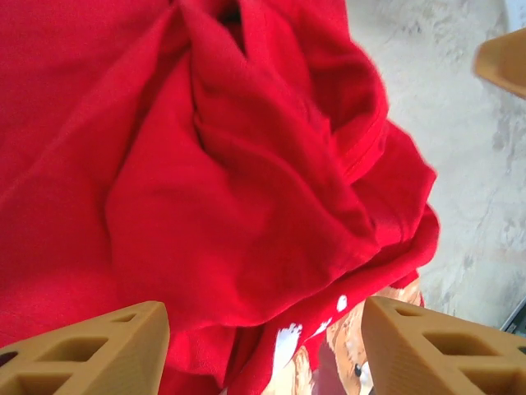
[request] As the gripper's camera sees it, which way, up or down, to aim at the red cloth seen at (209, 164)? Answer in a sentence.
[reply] In the wrist camera image, pointing straight at the red cloth requires the gripper to move up.
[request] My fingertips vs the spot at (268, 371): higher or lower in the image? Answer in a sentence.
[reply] In the image, the fingertips appear higher than the spot at (268, 371).
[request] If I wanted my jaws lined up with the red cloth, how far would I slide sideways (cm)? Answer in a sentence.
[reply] To be in line with the red cloth, the fingertips should slide 2.1 cm to the left.
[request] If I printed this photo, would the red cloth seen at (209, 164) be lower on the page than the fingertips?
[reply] No.
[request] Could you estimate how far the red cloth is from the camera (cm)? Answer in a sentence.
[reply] The z-distance from the camera to the red cloth is 12.4 cm.
